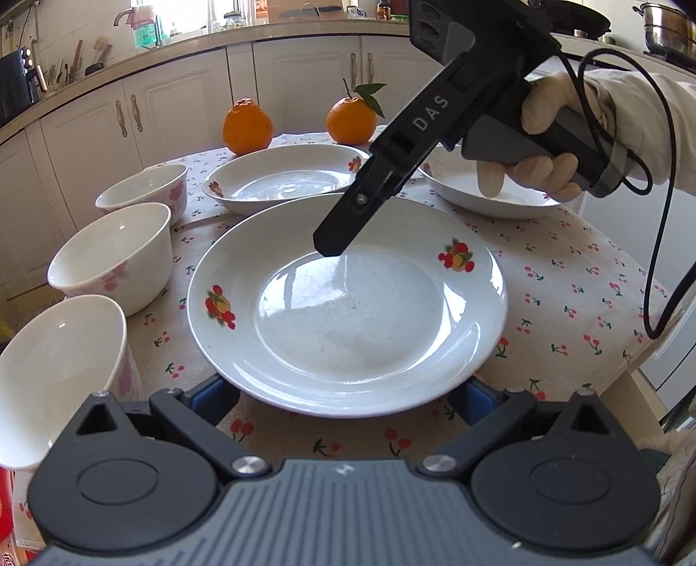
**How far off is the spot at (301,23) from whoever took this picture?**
76.8 cm

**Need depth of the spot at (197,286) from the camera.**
16.2 cm

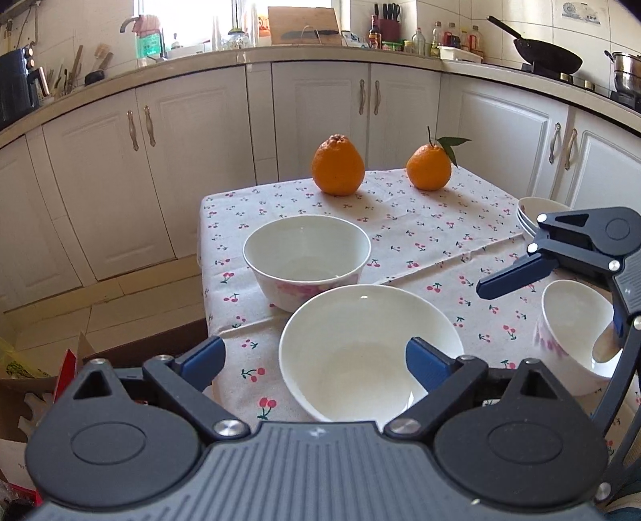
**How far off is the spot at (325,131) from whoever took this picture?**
104.1 cm

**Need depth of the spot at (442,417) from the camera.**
6.0 cm

